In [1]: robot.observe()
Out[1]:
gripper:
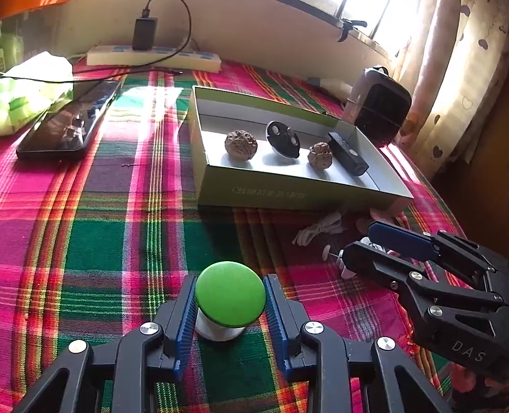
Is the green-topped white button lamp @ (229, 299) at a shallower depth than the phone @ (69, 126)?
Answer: Yes.
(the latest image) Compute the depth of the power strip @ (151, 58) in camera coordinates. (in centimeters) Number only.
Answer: 34.7
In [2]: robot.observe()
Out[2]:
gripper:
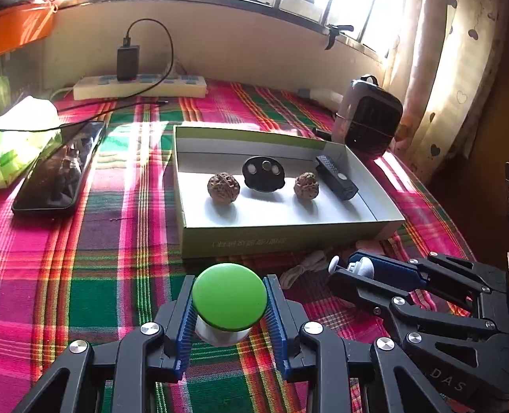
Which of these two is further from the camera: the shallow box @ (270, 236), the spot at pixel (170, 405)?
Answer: shallow box @ (270, 236)
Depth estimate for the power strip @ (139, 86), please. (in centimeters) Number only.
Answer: 35.9
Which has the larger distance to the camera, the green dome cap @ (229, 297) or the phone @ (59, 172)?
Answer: phone
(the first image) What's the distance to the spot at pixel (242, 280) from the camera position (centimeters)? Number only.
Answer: 10.7
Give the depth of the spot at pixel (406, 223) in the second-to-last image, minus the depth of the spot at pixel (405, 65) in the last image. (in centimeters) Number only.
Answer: -20.2
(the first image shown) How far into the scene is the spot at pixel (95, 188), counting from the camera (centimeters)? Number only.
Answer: 14.8
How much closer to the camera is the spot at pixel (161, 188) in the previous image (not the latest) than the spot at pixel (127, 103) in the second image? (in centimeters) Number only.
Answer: 17.1
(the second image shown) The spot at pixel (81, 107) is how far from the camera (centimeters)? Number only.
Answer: 31.0
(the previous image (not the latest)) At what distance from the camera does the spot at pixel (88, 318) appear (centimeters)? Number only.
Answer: 9.3
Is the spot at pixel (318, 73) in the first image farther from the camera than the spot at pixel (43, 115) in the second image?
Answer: Yes.
